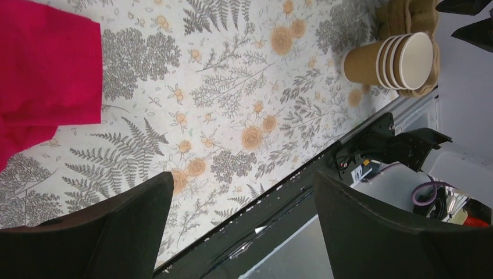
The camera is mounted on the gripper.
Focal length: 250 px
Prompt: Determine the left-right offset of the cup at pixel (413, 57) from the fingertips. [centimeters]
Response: 26.5 centimeters to the right

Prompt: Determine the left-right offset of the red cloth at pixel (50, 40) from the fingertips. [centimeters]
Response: 21.3 centimeters to the left

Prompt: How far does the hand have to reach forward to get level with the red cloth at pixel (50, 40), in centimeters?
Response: 17.6 centimeters

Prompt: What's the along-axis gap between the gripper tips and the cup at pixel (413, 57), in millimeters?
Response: 273 millimeters

